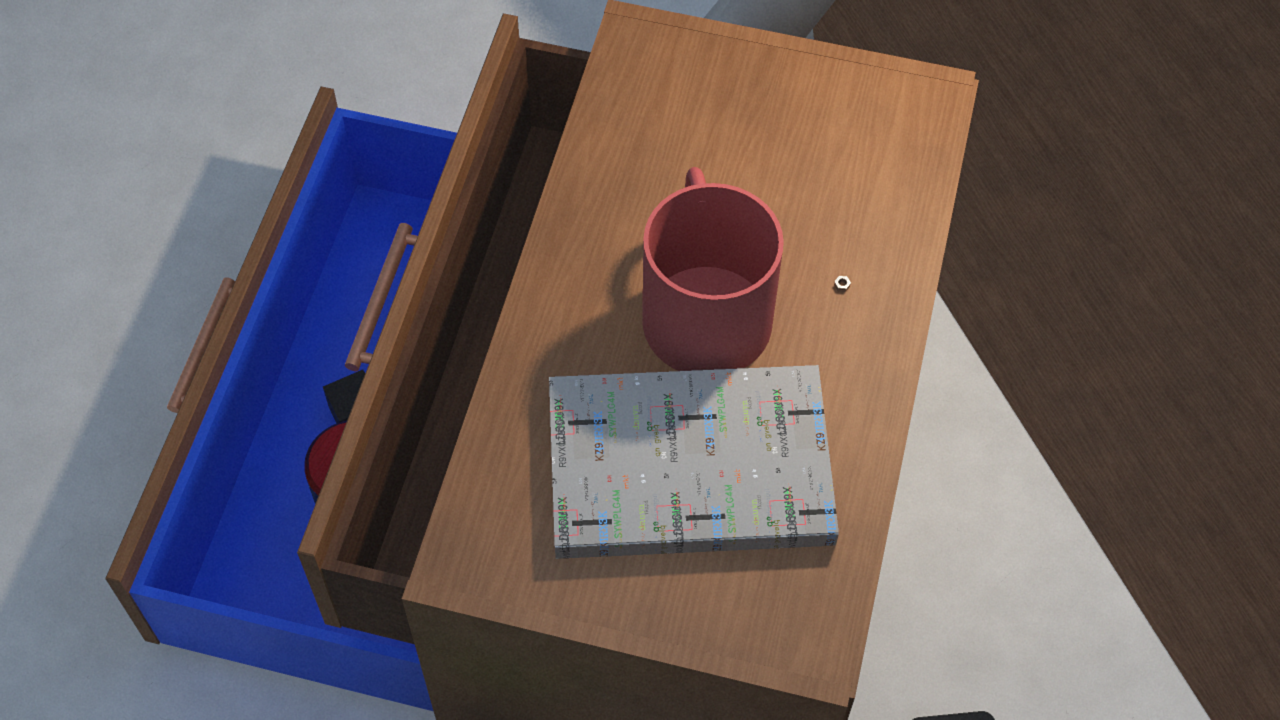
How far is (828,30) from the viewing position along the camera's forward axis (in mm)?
2705

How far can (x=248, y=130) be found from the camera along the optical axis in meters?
1.672

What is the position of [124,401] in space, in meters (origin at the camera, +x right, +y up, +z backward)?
(-0.443, -0.036, -1.526)

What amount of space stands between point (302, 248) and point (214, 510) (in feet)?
0.772

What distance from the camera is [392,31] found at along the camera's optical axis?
5.690ft

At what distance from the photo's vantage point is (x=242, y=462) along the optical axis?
4.841 feet

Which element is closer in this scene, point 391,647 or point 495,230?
point 391,647

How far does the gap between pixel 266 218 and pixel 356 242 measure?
0.485ft

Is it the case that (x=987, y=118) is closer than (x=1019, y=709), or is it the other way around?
(x=1019, y=709)

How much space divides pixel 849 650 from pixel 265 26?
95.1 centimetres

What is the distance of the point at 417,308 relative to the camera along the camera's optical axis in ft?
4.167

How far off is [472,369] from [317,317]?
0.248m

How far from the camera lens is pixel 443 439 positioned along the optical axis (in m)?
1.331

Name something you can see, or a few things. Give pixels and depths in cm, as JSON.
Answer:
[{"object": "mug", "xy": [710, 260], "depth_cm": 123.1}]

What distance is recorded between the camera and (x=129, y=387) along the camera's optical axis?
153.3 centimetres

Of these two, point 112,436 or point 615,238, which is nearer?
point 615,238

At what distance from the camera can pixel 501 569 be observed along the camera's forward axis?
1.127 meters

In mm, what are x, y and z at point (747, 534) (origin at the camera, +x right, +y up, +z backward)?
(68, -110, -1120)
